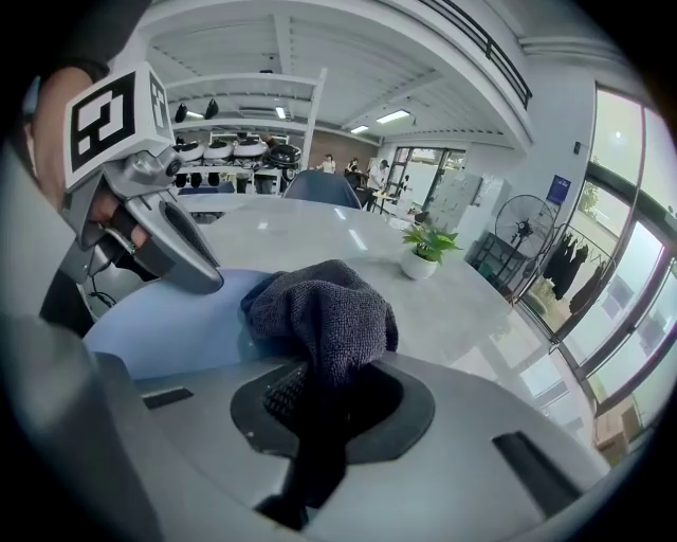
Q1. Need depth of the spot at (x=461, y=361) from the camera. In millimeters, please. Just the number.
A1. 141

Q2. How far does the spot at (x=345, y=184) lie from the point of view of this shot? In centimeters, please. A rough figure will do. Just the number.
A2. 87

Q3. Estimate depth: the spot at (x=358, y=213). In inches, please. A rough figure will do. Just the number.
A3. 21

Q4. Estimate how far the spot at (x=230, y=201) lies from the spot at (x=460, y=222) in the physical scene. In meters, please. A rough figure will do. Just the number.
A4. 3.60

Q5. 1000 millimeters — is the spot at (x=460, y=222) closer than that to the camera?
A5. no

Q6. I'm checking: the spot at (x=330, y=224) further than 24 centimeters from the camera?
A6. yes

